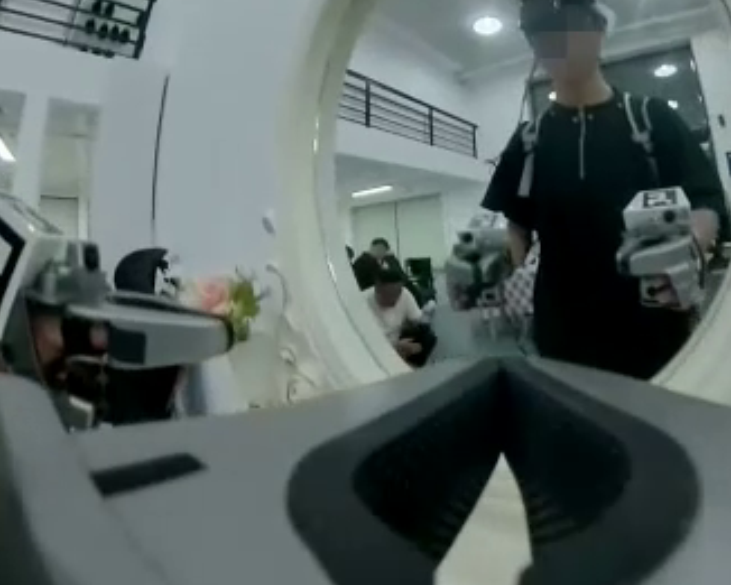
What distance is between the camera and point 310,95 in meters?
0.405

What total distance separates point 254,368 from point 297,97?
1.337 ft

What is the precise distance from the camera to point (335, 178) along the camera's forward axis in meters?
0.439

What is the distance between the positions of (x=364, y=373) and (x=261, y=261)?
8.90 inches

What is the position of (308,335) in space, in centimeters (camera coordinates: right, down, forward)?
(-6.7, 5.0, 43.3)

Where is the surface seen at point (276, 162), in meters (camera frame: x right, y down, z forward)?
(-0.124, -0.163, 0.447)

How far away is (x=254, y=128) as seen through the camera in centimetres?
50.8

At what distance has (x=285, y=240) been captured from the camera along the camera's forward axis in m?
0.446

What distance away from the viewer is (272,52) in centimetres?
46.9

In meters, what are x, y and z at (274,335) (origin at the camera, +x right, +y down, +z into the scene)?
(-0.130, 0.062, 0.527)

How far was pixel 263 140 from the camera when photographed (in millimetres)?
485

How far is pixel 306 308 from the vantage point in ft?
1.419

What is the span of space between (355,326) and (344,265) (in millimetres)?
75

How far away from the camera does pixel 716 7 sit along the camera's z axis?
0.293 feet

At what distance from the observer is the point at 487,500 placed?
273 mm
